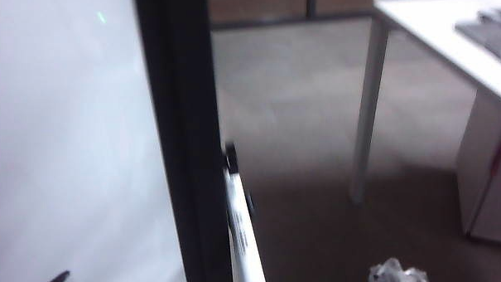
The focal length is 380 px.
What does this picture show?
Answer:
It is a blurry indoor view of a glossy white panel with a dark edge, with a pale table and a greyish floor beyond it.
you're the gripper. is the point near (242,238) less than 7 cm from your fingertips?
Answer:
No.
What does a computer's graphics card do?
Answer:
It processes and produces the images that are shown on the screen.
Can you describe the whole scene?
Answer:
A large, shiny white surface fills the left side, bordered by a thick dark bar with a narrow white strip beside it. To the right, a white-topped table with a pale leg stands on a grey-brown floor. Something crumpled and silvery-white sits at the bottom edge, and the whole image is rather blurry.
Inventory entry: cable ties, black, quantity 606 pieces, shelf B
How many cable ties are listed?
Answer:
606 pieces
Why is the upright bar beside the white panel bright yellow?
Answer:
The bar beside the white panel isn't yellow; it's black.
